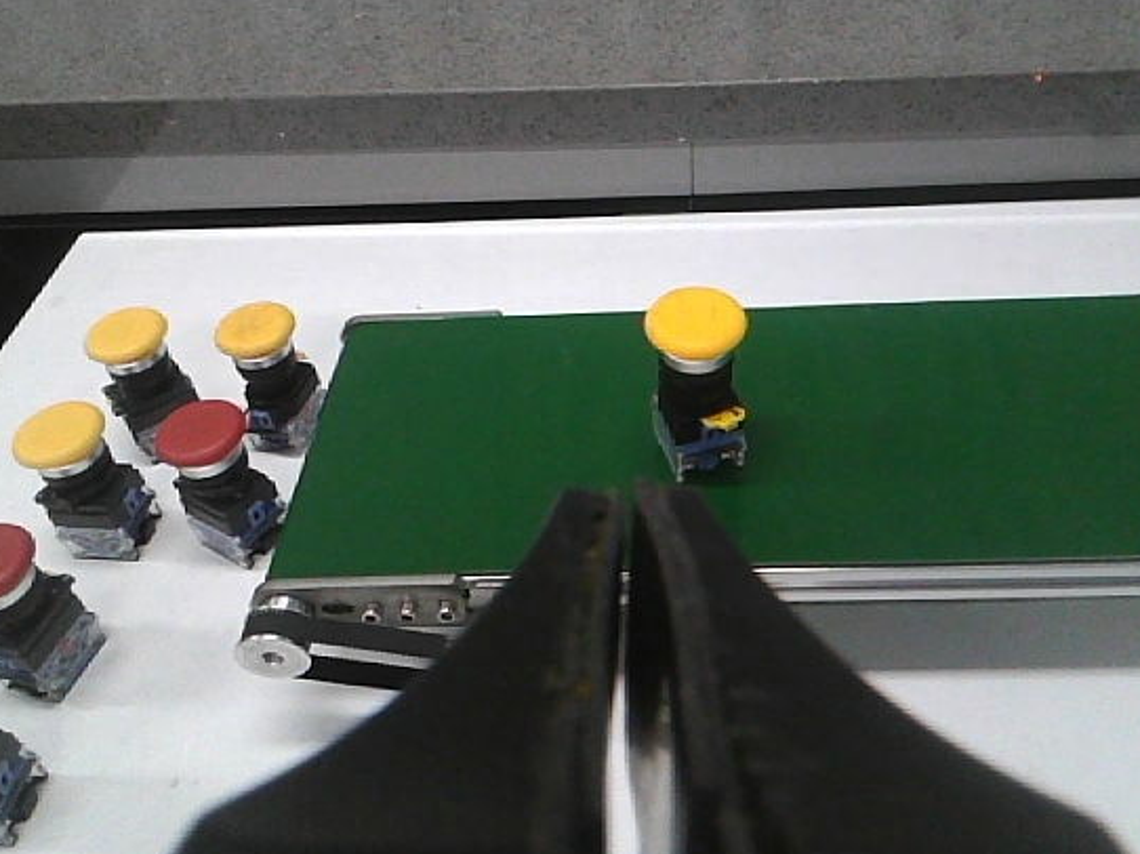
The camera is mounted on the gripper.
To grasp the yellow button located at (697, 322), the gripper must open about 4 centimeters.
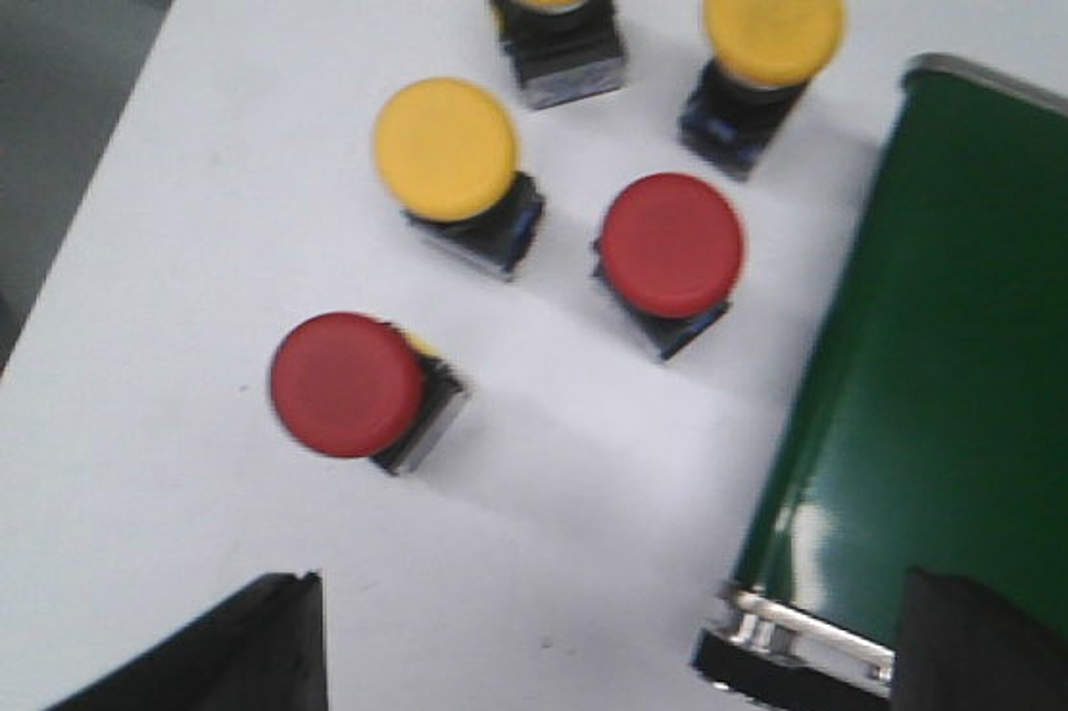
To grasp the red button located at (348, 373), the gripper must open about 4 centimeters.
